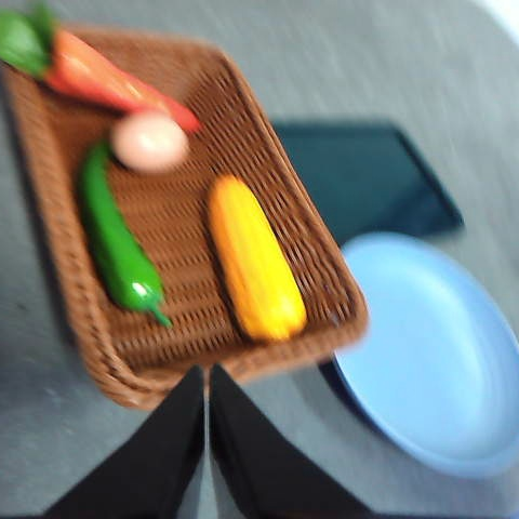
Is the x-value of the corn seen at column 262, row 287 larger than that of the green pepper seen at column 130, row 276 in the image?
Yes.
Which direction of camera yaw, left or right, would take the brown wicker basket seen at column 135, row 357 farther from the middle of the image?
Right.
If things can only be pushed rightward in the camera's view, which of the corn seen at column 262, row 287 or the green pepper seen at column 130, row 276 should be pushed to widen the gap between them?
The corn.
